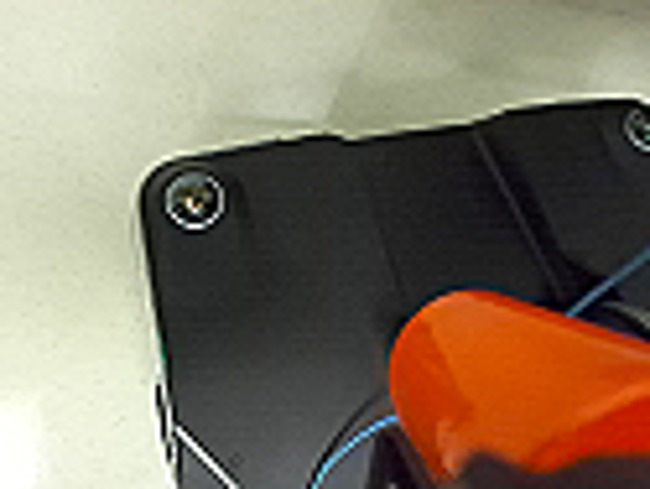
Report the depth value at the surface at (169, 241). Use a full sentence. From the viewpoint of this photo, the surface at (169, 241) is 0.430 m away.
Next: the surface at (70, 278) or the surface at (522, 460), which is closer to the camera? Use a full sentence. Between the surface at (70, 278) and the surface at (522, 460), the one more in the foreground is the surface at (522, 460).
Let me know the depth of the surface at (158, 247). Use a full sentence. Judging by eye, the surface at (158, 247) is 0.428 m from the camera.
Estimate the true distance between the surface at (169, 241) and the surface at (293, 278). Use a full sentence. As the crow flies, the surface at (169, 241) to the surface at (293, 278) is 0.118 m.
